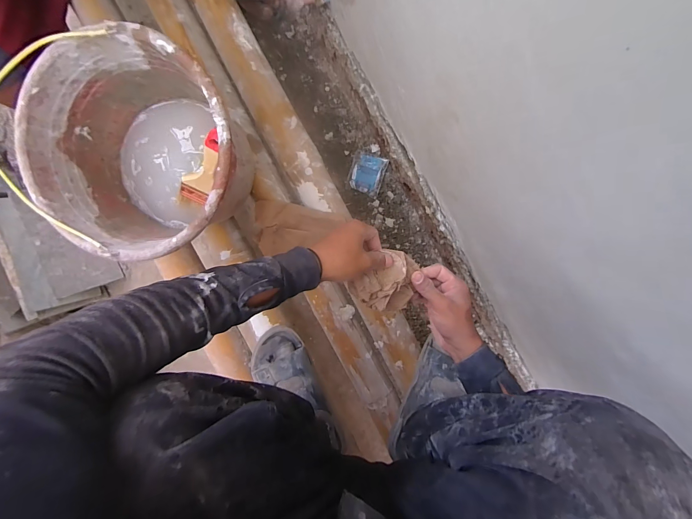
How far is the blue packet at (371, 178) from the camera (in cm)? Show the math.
Endpoints: (373, 155), (360, 192)
Actual size ~ 10.1 cm
Size in pixels = sqrt((373 - 360)**2 + (192 - 155)**2) = 39 px
Focal length ~ 330 px
Distance from the camera = focal length * actual size / size in pixels = 330 * 10.1 / 39 = 85.5 cm
